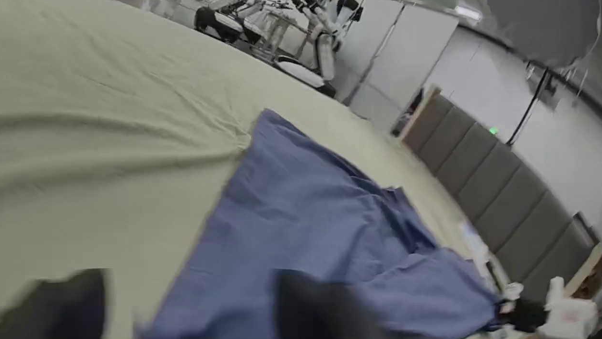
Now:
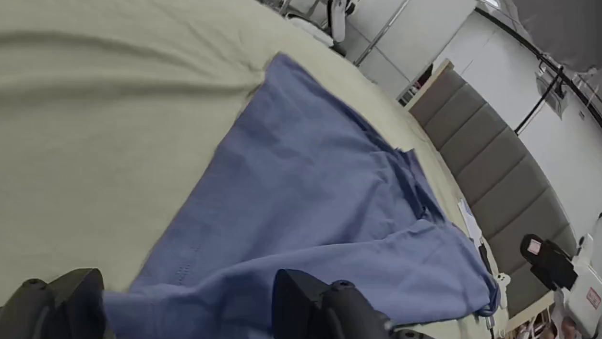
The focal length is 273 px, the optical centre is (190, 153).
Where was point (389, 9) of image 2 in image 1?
[374, 40]
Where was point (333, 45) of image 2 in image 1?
[322, 86]
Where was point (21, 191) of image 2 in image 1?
[40, 265]
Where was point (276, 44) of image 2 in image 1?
[263, 101]
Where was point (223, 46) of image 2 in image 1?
[211, 111]
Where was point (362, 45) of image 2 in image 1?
[352, 80]
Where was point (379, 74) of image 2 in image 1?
[370, 108]
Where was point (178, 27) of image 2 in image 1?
[169, 97]
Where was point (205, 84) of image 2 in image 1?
[194, 155]
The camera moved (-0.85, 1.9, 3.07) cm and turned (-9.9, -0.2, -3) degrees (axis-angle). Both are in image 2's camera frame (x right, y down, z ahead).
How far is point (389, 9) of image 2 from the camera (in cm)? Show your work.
Match in image 1: (374, 40)
Lens distortion: too large to triangulate
Estimated depth ≈ 265.6 cm
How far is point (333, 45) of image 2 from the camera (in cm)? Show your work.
Match in image 1: (322, 86)
Lens distortion: too large to triangulate
Estimated depth ≈ 231.5 cm
